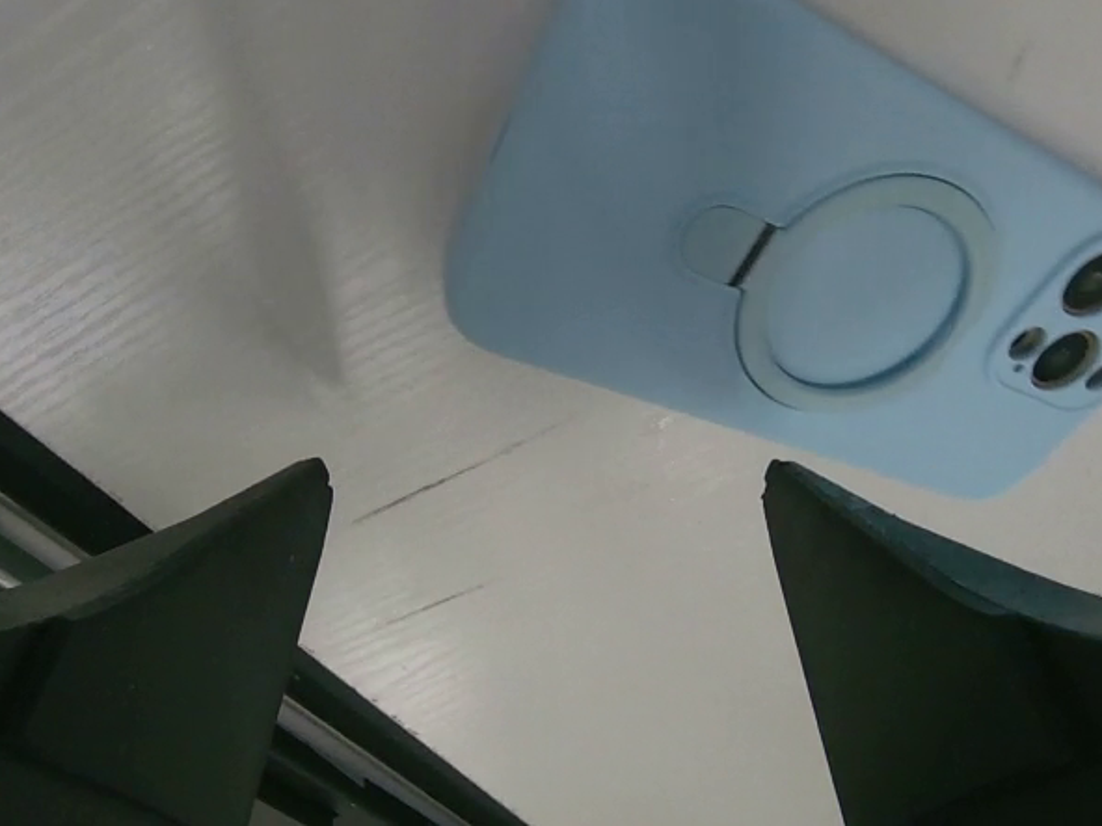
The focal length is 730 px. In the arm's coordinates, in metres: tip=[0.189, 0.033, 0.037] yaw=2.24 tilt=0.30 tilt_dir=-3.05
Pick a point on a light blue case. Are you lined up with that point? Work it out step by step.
Light blue case: at (738, 222)
Spot straight below the gripper: (528, 398)
Offset right in the picture ≈ 0.040 m
Offset up in the picture ≈ 0.045 m
Picture right, in the arm's axes = (cos(yaw), sin(yaw)) = (cos(2.24), sin(2.24)) = (-0.620, 0.784)
Picture up, in the arm's axes = (-sin(yaw), cos(yaw)) = (-0.784, -0.620)
Move = offset right * picture right + offset up * picture up = 0.040 * (-0.620, 0.784) + 0.045 * (-0.784, -0.620) = (-0.060, 0.003) m
New position = tip + move = (0.189, 0.033) + (-0.060, 0.003) = (0.129, 0.036) m
Distance to move = sqrt((-0.060)^2 + 0.003^2) = 0.060 m
Lined up (within 0.02 m)? 0.060 >= 0.02, so no
